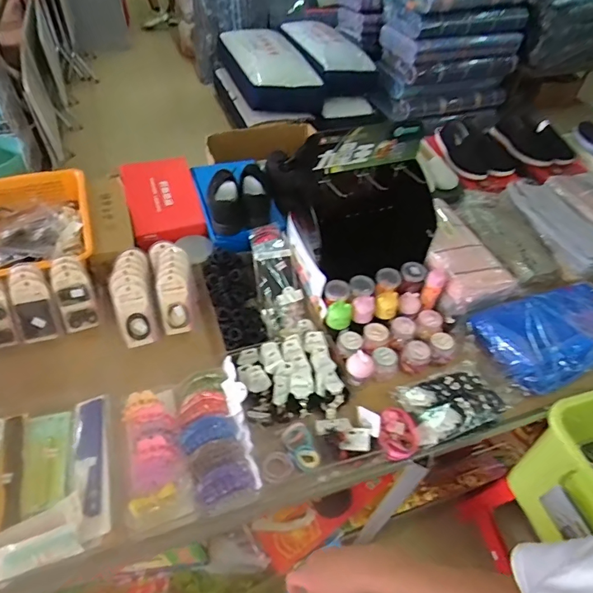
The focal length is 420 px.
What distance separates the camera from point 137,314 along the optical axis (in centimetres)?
94.0

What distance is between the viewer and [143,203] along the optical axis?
3.707 ft

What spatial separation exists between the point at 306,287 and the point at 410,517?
0.790 metres

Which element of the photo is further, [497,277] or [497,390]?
[497,277]

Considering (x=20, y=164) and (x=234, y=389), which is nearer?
(x=234, y=389)

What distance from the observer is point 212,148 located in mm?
1553

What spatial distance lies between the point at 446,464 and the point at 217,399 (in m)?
0.883

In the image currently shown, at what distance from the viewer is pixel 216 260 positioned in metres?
1.001

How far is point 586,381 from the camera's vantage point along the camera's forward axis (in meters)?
1.041

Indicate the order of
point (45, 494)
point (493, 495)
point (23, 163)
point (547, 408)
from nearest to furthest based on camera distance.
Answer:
point (45, 494) → point (547, 408) → point (493, 495) → point (23, 163)

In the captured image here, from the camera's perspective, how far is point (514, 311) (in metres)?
1.022

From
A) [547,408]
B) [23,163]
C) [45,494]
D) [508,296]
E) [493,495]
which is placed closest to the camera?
[45,494]

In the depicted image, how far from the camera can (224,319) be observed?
941 mm

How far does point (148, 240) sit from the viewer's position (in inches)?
42.84

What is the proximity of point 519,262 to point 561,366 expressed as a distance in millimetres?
302

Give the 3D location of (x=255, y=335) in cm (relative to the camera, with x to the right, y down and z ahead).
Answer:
(-8.9, 8.6, 93.0)

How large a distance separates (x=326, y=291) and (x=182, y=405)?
0.396m

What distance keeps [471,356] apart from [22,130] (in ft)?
8.220

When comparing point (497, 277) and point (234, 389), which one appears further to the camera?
point (497, 277)

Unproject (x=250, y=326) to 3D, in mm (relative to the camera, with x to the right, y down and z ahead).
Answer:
(-103, 68, 940)

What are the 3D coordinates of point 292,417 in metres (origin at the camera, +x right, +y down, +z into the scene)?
(-0.008, 0.243, 0.847)

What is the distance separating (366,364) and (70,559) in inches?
23.54

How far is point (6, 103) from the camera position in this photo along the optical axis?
2198mm
